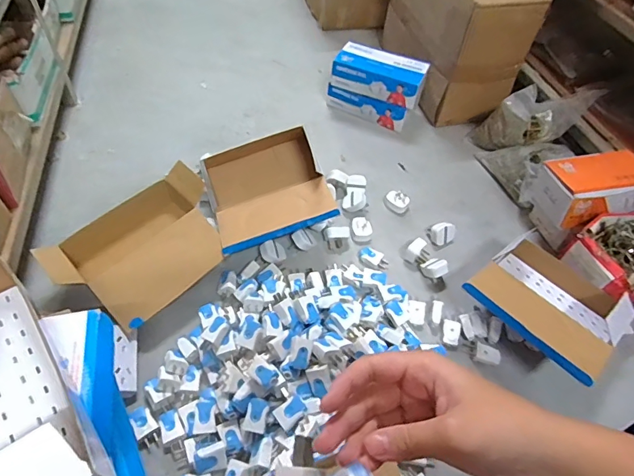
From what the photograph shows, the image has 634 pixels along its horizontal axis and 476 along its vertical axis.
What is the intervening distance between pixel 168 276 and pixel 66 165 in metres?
0.432

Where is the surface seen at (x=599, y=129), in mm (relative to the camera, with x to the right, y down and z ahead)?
(635, -244, 964)

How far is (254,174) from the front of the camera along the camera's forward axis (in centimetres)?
92.2

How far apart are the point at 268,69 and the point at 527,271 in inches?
34.66

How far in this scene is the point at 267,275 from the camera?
803mm

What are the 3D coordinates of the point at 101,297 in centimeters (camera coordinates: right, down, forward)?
(-34.7, 9.5, 71.0)

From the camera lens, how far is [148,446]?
644mm

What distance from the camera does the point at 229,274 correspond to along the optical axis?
31.50 inches

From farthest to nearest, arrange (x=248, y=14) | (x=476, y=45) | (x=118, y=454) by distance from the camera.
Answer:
(x=248, y=14) > (x=476, y=45) > (x=118, y=454)

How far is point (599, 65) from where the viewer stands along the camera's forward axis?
3.404ft

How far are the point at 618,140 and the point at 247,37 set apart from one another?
3.522ft

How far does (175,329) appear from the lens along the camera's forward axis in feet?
2.512

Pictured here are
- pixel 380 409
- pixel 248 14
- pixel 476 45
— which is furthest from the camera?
pixel 248 14

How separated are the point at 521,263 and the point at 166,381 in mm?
663

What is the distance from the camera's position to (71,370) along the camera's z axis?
418 millimetres

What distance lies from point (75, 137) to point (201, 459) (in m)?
0.791

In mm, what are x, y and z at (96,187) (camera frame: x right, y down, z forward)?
(-478, -110, 939)

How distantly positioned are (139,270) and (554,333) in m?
0.661

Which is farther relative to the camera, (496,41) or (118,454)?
(496,41)

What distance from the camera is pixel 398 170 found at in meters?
1.027

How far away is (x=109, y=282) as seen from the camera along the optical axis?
72.4 cm

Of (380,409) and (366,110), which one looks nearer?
(380,409)
